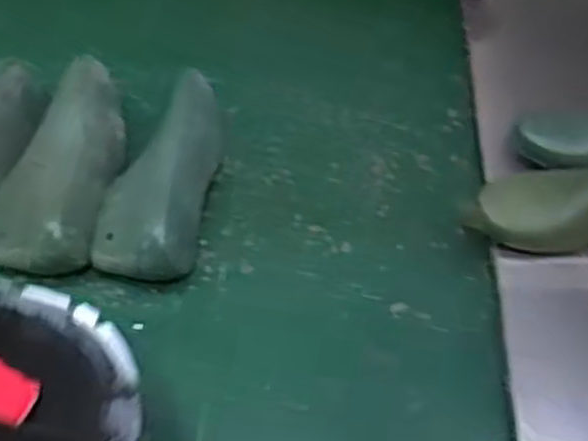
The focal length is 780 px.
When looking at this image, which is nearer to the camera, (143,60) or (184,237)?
(184,237)

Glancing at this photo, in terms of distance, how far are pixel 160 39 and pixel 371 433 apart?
21.05 inches

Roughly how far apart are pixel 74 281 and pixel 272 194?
0.677 ft

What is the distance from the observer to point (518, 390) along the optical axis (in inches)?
24.23

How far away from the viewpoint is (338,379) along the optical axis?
2.190 feet

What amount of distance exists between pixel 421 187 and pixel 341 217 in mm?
90

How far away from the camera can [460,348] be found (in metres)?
0.661

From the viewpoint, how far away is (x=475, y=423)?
1.987 ft

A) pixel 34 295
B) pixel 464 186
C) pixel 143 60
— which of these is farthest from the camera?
pixel 143 60

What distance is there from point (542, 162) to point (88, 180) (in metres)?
0.435

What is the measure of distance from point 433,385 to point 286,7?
50.4cm

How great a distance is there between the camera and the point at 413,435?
2.002ft

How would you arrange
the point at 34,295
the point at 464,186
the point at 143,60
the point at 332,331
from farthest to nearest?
the point at 143,60, the point at 464,186, the point at 332,331, the point at 34,295

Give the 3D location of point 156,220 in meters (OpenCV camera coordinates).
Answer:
(-0.119, 0.001, 0.705)

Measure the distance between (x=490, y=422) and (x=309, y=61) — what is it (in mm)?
478

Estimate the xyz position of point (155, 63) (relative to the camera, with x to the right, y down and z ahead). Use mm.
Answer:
(-152, -173, 915)

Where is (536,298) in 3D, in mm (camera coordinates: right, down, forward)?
(213, 68, 661)

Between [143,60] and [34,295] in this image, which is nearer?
[34,295]

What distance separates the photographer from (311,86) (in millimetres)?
892

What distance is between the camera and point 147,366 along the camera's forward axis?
2.169 ft

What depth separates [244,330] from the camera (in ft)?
2.295

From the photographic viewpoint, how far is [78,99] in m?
0.775
